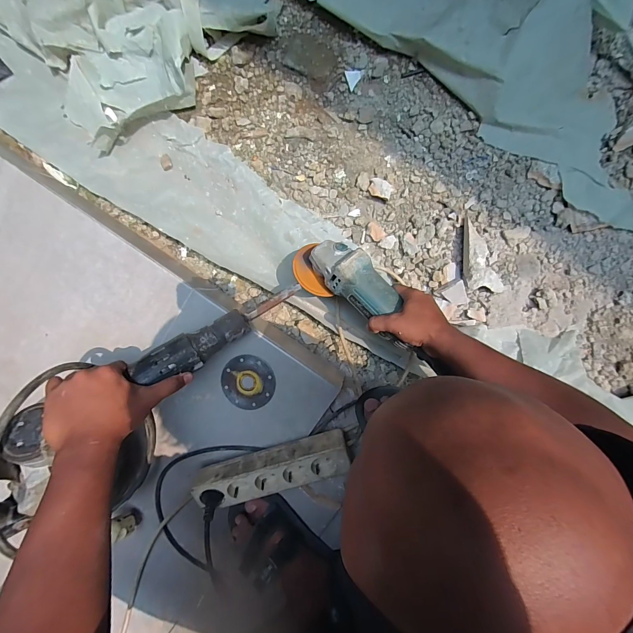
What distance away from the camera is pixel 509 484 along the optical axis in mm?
121

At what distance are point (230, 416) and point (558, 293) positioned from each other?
2.110 ft

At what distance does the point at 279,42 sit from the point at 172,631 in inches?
45.45

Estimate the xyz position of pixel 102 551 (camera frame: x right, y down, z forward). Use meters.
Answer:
(-0.198, 0.217, 0.295)

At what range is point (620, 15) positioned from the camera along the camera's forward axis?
0.53 meters

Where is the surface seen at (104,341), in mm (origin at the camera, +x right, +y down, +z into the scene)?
(-366, 44, 549)

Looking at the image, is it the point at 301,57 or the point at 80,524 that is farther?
the point at 301,57

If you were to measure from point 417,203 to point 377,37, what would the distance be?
1.031 feet

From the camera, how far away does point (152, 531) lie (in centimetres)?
55.8

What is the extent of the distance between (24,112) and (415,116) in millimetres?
833

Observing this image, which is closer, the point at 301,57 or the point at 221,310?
the point at 221,310

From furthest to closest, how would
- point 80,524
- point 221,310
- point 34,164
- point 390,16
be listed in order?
point 34,164
point 390,16
point 221,310
point 80,524

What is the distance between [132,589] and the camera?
1.866 feet

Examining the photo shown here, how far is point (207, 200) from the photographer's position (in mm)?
669

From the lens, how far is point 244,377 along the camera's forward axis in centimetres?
52.1

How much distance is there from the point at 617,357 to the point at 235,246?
31.01 inches

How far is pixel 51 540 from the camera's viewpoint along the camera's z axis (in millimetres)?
270

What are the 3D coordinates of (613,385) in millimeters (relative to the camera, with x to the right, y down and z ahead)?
(585, 136, 626)

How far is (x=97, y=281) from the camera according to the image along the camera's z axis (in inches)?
21.31

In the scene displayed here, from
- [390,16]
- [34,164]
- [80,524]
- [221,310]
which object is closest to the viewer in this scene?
[80,524]

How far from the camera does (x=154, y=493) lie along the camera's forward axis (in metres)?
0.55

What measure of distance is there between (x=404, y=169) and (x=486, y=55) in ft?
0.71

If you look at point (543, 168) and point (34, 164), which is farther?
point (34, 164)
